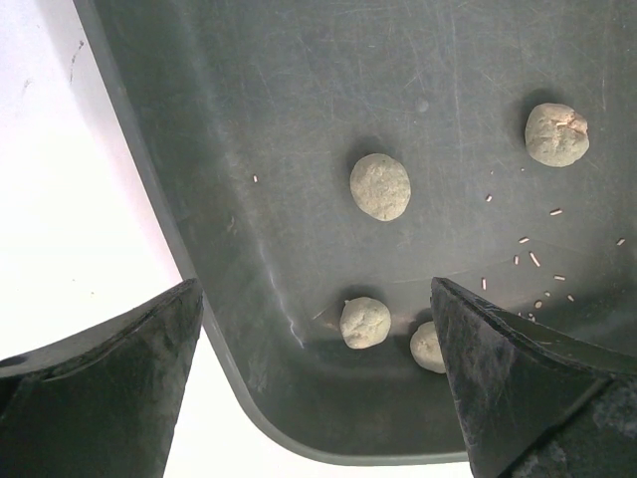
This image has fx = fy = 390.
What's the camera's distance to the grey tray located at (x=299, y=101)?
About 20.9 cm.

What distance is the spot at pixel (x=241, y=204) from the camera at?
Close to 22.6 cm.

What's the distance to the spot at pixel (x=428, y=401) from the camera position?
23.0 cm or so.

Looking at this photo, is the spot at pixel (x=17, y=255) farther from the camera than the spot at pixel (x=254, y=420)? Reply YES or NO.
YES

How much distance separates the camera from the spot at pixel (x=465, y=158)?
That's 21.0 cm.

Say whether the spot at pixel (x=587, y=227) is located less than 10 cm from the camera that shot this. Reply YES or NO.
NO

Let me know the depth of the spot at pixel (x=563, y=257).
22.3 cm.

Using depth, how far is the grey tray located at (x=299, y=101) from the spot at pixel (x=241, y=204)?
My estimate is 6.7 cm.

